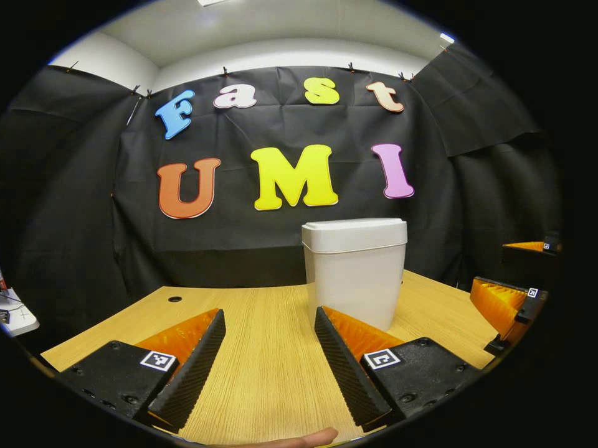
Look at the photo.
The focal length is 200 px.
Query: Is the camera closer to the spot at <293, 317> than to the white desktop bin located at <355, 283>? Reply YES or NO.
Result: NO
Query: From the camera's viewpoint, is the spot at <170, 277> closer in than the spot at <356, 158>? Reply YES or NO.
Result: YES
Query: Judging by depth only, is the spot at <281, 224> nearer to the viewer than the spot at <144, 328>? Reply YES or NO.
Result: NO
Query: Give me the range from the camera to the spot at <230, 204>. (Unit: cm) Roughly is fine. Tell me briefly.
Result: It's about 72cm away.
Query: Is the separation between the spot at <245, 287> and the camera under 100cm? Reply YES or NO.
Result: YES
